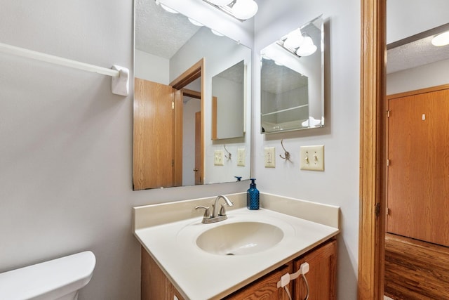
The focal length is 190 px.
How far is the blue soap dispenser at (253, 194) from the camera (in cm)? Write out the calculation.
Edge pixels: (252, 178), (253, 210)
Real size: about 19.3 cm
Size in the image = sqrt((253 - 252)^2 + (210 - 178)^2) = 32 px
Distance = focal length * real size / size in the image = 190 * 19.3 / 32 = 114.6 cm
